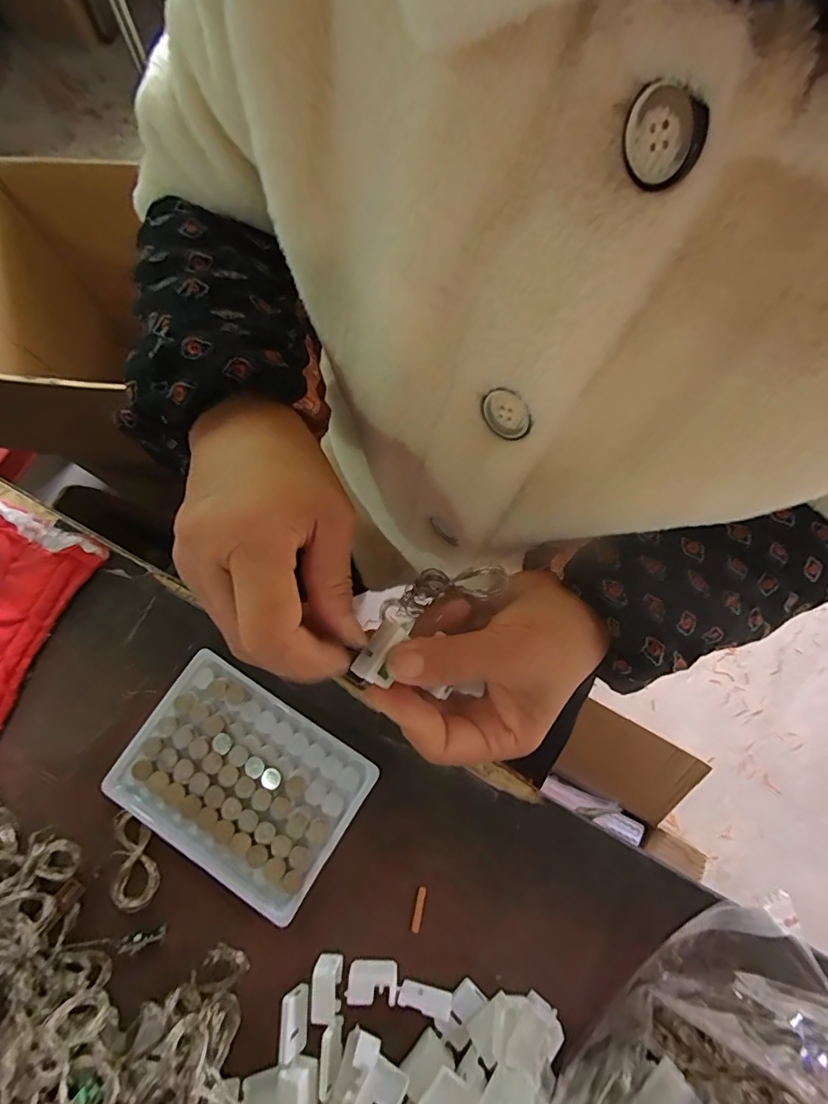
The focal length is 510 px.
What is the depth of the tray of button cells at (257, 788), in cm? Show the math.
Endpoints: (147, 717), (335, 848)
True size ~ 13.2 cm
Size in pixels = sqrt((335 - 147)**2 + (848 - 717)**2) = 229 px
Depth = focal length * true size / size in pixels = 510 * 13.2 / 229 = 29.4 cm
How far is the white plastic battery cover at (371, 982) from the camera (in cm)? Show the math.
Endpoints: (347, 982), (397, 982)
True size ~ 2.7 cm
Size in pixels = 397 - 347 = 50 px
Depth = focal length * true size / size in pixels = 510 * 2.7 / 50 = 27.5 cm
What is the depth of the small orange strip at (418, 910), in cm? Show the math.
Endpoints: (423, 886), (414, 934)
True size ~ 2.7 cm
Size in pixels = sqrt((423 - 414)**2 + (934 - 886)**2) = 49 px
Depth = focal length * true size / size in pixels = 510 * 2.7 / 49 = 28.1 cm
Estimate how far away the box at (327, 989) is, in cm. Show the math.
Endpoints: (328, 953), (323, 1026)
True size ~ 3.9 cm
Size in pixels = sqrt((328 - 323)**2 + (1026 - 953)**2) = 73 px
Depth = focal length * true size / size in pixels = 510 * 3.9 / 73 = 27.2 cm
